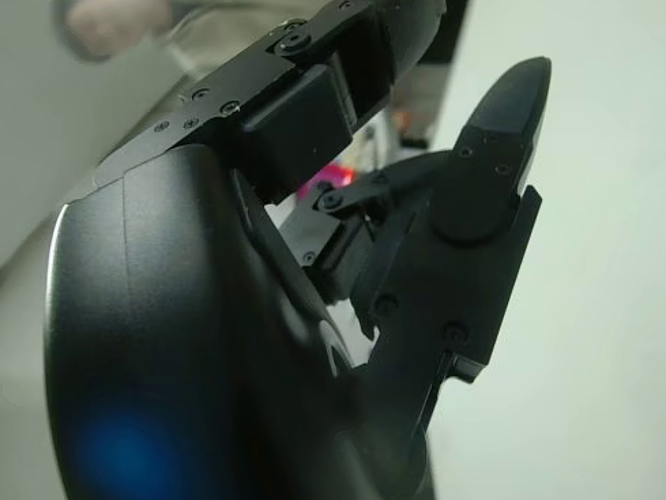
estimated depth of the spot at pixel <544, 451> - 31.6 centimeters
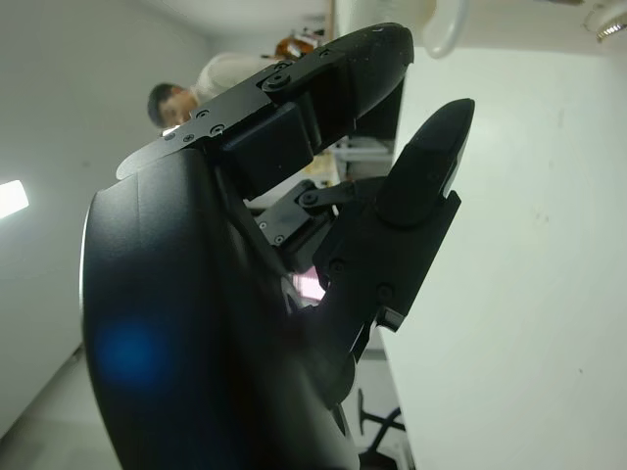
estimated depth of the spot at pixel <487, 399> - 29.9 centimeters
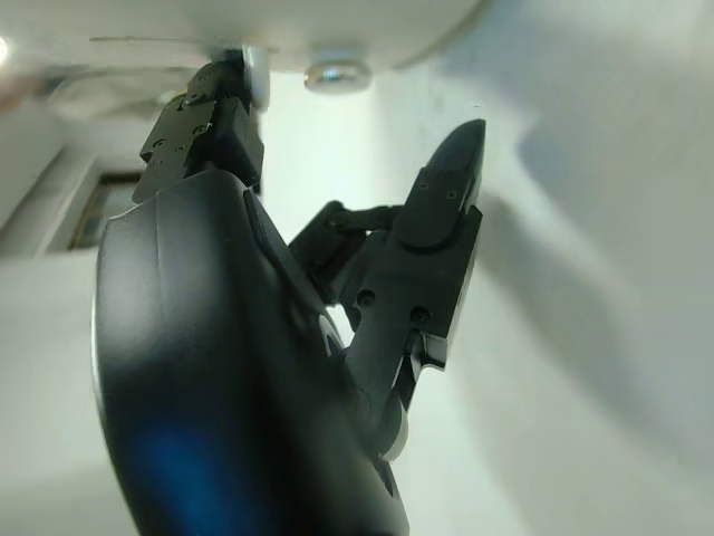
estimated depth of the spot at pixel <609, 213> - 8.2 centimeters
